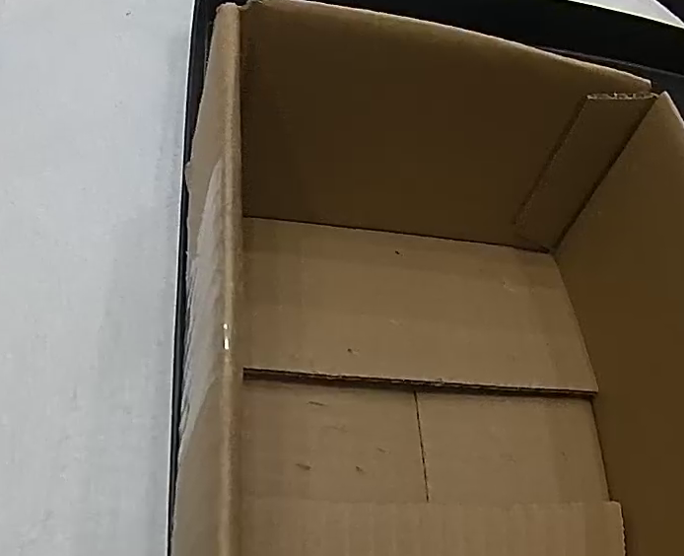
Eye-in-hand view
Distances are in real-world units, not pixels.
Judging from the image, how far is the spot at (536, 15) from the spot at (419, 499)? 263 mm
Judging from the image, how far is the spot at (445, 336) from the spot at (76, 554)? 141 mm
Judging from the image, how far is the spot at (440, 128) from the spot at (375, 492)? 117 mm
